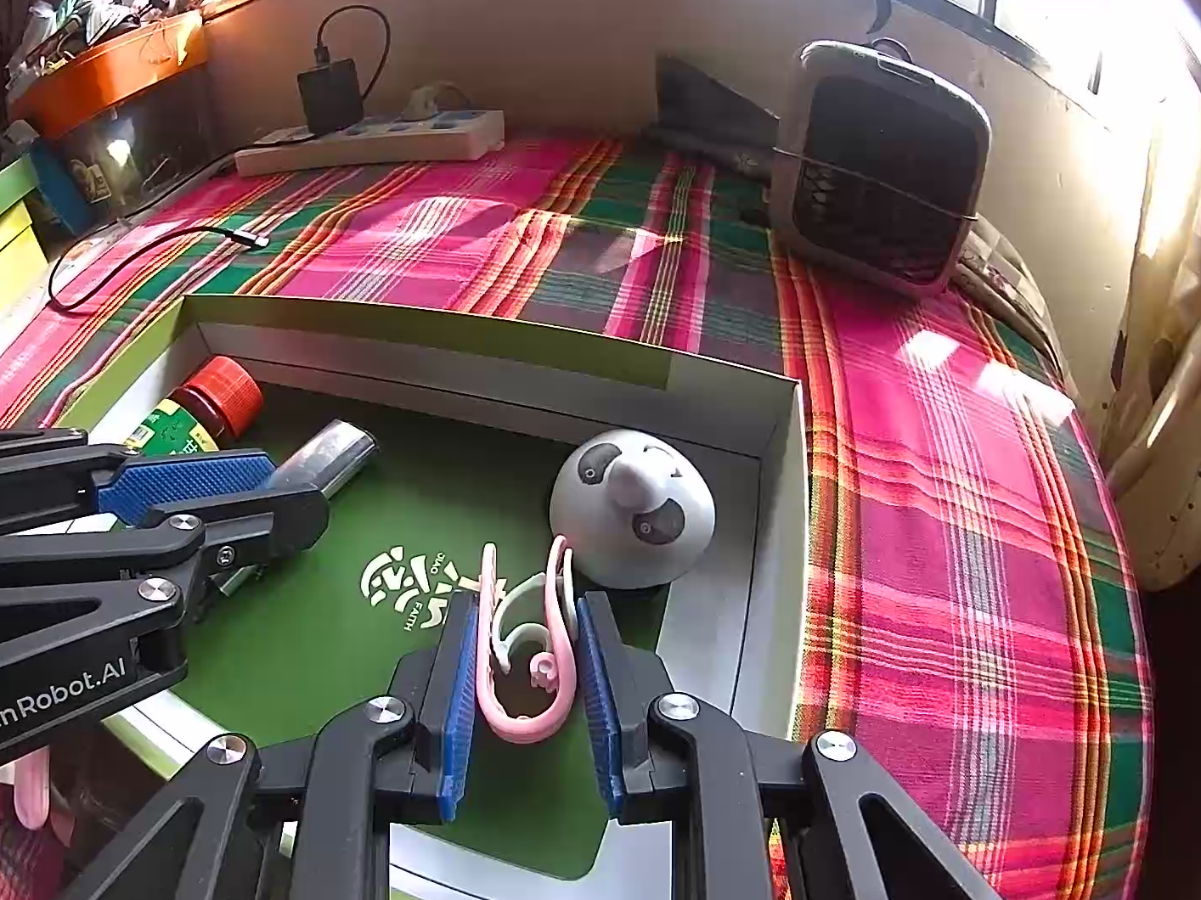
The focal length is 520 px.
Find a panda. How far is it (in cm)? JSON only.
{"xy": [634, 508], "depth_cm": 12.5}
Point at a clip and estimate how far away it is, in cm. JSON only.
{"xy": [532, 656], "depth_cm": 11.8}
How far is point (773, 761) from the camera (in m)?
0.067
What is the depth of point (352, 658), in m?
0.126
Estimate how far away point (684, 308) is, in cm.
21.6
